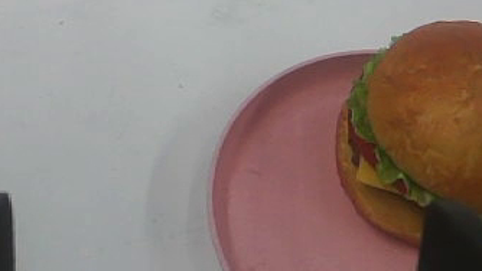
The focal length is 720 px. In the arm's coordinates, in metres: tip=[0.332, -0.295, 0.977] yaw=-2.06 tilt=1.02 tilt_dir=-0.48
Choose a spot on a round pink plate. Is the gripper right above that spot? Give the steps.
Round pink plate: pixel (283, 232)
Where the gripper would land: below the picture
Error right in the picture ≈ 0.036 m
Error up in the picture ≈ 0.114 m
Picture right, in the arm's axes = (cos(yaw), sin(yaw)) = (cos(-2.06), sin(-2.06)) = (-0.470, -0.883)
Picture up, in the arm's axes = (-sin(yaw), cos(yaw)) = (0.883, -0.470)
Move = error right · picture right + error up · picture up = 0.036 · (-0.470, -0.883) + 0.114 · (0.883, -0.470) = (0.084, -0.085) m
Goal = tip + move = (0.332, -0.295) + (0.084, -0.085) = (0.416, -0.380) m
Length of the move = √(0.084² + (-0.085)²) = 0.120 m
Lined up (within 0.02 m)? 0.120 ≥ 0.02, so no
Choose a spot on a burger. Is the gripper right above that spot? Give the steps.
Burger: pixel (462, 124)
Where the gripper would land: below the picture
Error right in the picture ≈ 0.112 m
Error up in the picture ≈ 0.129 m
Picture right, in the arm's axes = (cos(yaw), sin(yaw)) = (cos(-2.06), sin(-2.06)) = (-0.470, -0.883)
Picture up, in the arm's axes = (-sin(yaw), cos(yaw)) = (0.883, -0.470)
Move = error right · picture right + error up · picture up = 0.112 · (-0.470, -0.883) + 0.129 · (0.883, -0.470) = (0.061, -0.160) m
Goal = tip + move = (0.332, -0.295) + (0.061, -0.160) = (0.393, -0.455) m
Length of the move = √(0.061² + (-0.160)²) = 0.171 m
Lined up (within 0.02 m)? 0.171 ≥ 0.02, so no
